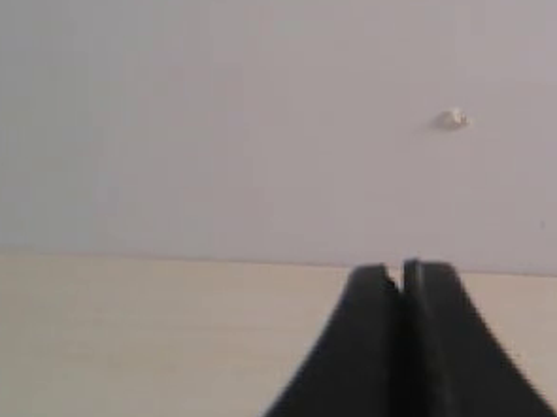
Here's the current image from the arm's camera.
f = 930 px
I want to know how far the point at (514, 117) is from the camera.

26.2 in

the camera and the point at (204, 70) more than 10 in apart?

yes

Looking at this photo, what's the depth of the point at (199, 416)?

21.7 in

